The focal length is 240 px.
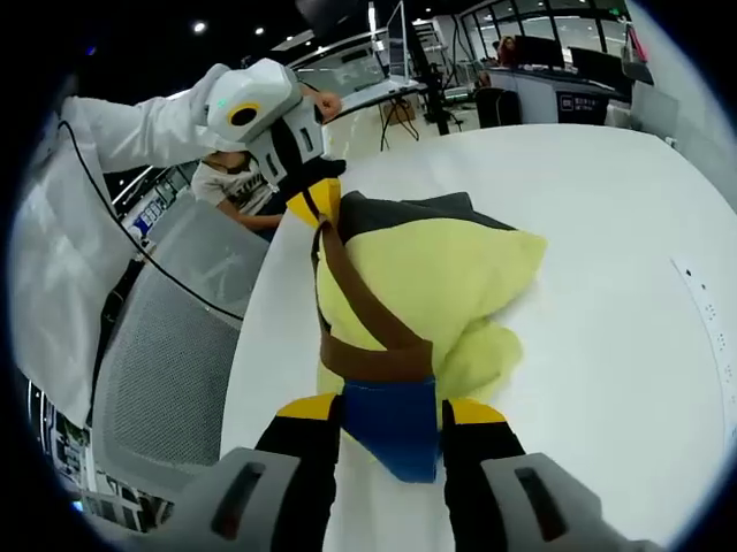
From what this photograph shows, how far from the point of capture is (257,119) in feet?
0.454

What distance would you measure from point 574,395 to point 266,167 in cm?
39.3

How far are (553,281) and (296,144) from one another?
372mm

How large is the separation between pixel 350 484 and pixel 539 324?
0.887 ft

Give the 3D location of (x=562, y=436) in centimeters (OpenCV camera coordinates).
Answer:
(17.6, 14.7, 15.3)

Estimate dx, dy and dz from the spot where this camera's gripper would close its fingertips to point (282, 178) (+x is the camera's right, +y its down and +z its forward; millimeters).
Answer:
(-107, -159, 76)

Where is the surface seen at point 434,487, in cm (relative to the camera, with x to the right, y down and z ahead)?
(4.3, 16.5, 14.6)

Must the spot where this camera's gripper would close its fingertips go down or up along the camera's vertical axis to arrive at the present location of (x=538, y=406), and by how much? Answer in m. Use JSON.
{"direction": "down", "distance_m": 0.062}

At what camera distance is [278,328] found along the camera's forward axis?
269 mm

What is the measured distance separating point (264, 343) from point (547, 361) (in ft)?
1.062

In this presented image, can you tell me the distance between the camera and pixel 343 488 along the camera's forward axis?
0.148 metres

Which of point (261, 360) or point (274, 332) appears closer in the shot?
point (261, 360)

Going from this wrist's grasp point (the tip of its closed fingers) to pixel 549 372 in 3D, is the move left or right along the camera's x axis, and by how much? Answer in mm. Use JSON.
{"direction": "right", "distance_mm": 171}

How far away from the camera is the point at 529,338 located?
0.241 m

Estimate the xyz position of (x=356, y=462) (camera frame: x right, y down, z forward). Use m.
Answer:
(-0.022, 0.149, 0.165)

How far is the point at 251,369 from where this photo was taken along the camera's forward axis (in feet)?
0.751

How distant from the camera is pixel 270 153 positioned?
18.3 centimetres

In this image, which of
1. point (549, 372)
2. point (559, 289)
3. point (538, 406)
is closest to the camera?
point (538, 406)

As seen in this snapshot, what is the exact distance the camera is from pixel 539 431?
16.2 centimetres

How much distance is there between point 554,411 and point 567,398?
25 mm

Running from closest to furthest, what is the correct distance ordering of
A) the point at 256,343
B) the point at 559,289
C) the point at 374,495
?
the point at 374,495 < the point at 256,343 < the point at 559,289

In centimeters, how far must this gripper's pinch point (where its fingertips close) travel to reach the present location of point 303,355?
15.2

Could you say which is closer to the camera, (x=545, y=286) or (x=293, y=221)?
(x=545, y=286)

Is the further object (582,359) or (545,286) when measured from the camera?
(545,286)

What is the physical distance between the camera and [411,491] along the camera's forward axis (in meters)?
0.145

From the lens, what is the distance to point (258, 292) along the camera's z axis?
12.32 inches

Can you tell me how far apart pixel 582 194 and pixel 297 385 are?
0.628 meters
